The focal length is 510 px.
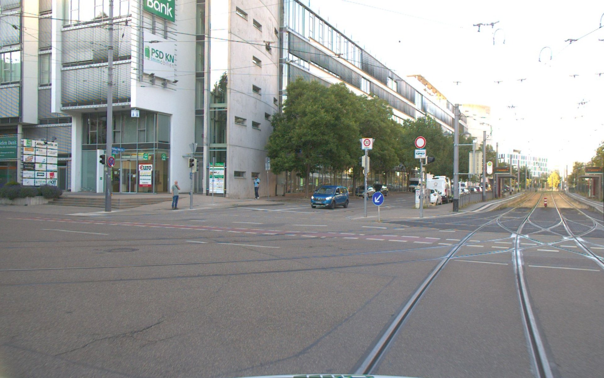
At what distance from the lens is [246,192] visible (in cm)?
4393

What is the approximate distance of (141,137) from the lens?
42.6 m

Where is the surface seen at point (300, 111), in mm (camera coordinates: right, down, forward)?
(-578, -6083, 43583)

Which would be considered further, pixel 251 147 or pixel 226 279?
pixel 251 147

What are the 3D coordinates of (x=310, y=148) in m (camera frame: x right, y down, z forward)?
(0.29, -3.28, 47.20)

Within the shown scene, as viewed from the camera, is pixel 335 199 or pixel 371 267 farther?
pixel 335 199

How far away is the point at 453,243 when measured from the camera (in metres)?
15.0

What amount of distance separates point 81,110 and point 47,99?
24.9 ft

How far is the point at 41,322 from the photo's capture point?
5.99 metres

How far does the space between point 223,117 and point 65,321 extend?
41.0 meters

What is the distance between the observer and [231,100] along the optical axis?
41.3 meters

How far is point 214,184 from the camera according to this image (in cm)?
4170

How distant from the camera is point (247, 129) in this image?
1726 inches

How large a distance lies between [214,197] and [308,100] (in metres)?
12.7

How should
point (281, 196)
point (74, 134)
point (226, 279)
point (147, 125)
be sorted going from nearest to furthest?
point (226, 279)
point (147, 125)
point (74, 134)
point (281, 196)

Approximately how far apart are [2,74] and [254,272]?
157ft

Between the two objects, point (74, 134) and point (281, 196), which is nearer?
point (74, 134)

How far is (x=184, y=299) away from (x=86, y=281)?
2318mm

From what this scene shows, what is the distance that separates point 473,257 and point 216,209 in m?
24.9

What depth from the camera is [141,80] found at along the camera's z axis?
39.1 m

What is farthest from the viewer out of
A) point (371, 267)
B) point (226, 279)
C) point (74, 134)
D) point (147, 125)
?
point (74, 134)

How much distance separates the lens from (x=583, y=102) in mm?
24033

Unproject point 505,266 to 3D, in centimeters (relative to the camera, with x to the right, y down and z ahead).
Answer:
(444, 171, 1137)
